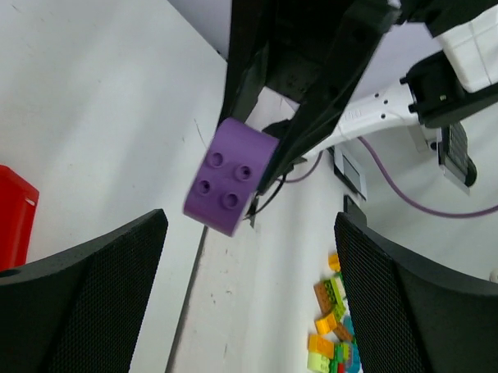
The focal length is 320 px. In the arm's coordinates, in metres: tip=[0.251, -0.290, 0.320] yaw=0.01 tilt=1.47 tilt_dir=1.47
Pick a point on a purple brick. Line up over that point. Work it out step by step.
Purple brick: pixel (230, 175)
Going straight down, the gripper lands at: (32, 295)
Offset right in the image ≈ -0.004 m
Offset up in the image ≈ 0.024 m
Image right, in the arm's axes = (cos(yaw), sin(yaw)) = (cos(0.01), sin(0.01)) = (1.000, 0.010)
Image up, in the arm's axes = (-sin(yaw), cos(yaw)) = (-0.010, 1.000)
Move = offset right * image right + offset up * image up = -0.004 * (1.000, 0.010) + 0.024 * (-0.010, 1.000) = (-0.004, 0.024) m
Target = tip + move = (0.251, -0.290) + (-0.004, 0.024) = (0.247, -0.266) m
Distance to move = sqrt((-0.004)^2 + 0.024^2) = 0.024 m
Already lined up (within 0.02 m)? 0.024 >= 0.02, so no
